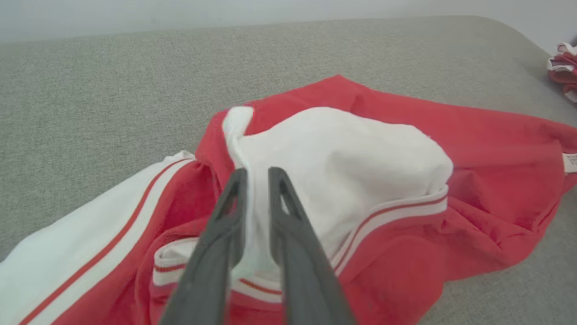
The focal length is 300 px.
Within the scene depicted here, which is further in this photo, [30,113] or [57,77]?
[57,77]

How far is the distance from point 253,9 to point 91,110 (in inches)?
14.37

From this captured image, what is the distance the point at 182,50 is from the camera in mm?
276

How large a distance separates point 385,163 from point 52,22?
1.531 feet

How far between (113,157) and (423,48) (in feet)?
1.224

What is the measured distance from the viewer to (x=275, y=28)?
35.1 centimetres

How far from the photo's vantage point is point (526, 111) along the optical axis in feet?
1.121

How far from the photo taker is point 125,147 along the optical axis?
0.187 metres

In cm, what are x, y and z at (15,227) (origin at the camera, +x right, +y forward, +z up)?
(-15.0, 13.9, -3.6)

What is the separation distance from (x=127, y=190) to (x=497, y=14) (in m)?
0.954

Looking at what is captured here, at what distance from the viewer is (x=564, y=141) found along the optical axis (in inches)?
10.33

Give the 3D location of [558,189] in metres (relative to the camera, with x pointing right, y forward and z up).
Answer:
(0.201, 0.232, -0.020)

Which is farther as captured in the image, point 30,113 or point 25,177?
point 30,113

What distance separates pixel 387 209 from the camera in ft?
0.504

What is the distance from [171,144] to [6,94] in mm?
138

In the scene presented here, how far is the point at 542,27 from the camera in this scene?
90.9cm

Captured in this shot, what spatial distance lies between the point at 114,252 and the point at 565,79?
0.517 metres

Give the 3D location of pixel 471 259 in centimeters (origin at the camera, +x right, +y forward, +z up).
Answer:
(11.2, 18.9, -6.0)

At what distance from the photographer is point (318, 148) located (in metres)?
0.127

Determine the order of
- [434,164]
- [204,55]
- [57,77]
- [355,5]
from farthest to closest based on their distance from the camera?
[355,5] → [204,55] → [57,77] → [434,164]

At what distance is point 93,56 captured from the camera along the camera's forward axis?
24.3cm

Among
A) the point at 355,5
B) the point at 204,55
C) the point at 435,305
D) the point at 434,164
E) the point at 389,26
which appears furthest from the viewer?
the point at 355,5

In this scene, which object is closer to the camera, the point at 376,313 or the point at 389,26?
the point at 376,313
